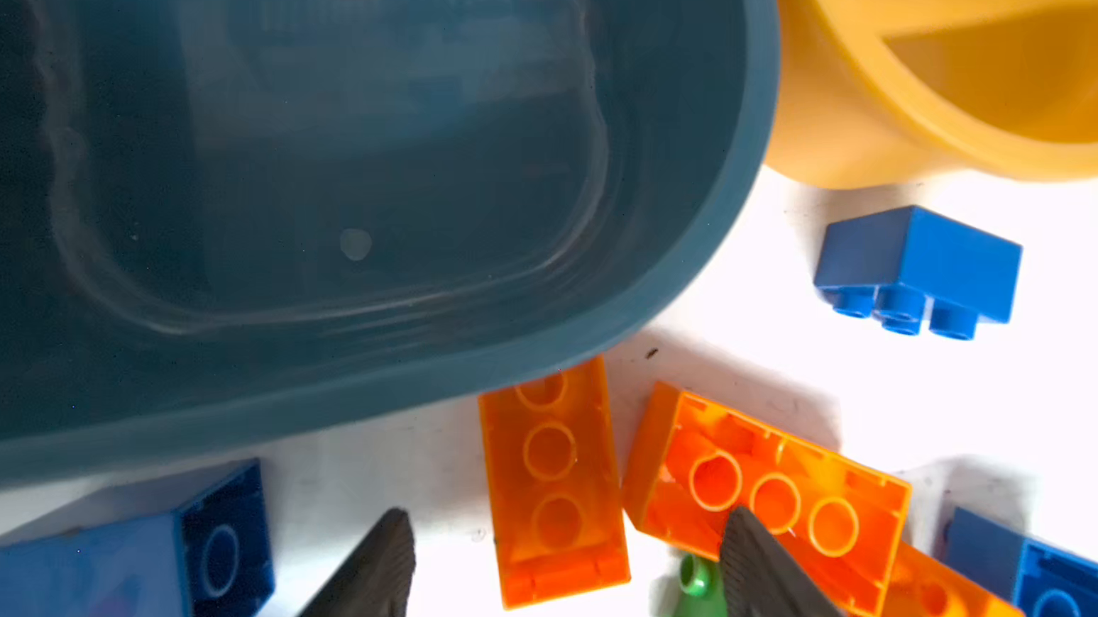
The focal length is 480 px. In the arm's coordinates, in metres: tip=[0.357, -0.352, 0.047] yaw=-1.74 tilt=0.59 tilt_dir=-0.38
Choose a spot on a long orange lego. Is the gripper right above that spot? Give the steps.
Long orange lego: pixel (546, 419)
Spot straight below the gripper: (551, 504)
Error right in the image ≈ -0.001 m
Error up in the image ≈ 0.018 m
Image right, in the arm's axes = (cos(yaw), sin(yaw)) = (cos(-1.74), sin(-1.74)) = (-0.168, -0.986)
Image up, in the arm's axes = (-sin(yaw), cos(yaw)) = (0.986, -0.168)
Move = error right × image right + error up × image up = -0.001 × (-0.168, -0.986) + 0.018 × (0.986, -0.168) = (0.018, -0.002) m
New position = tip + move = (0.357, -0.352) + (0.018, -0.002) = (0.375, -0.354) m
Length of the move = √(0.018² + (-0.002)²) = 0.018 m
Lined up (within 0.02 m)? 0.018 < 0.02, so yes
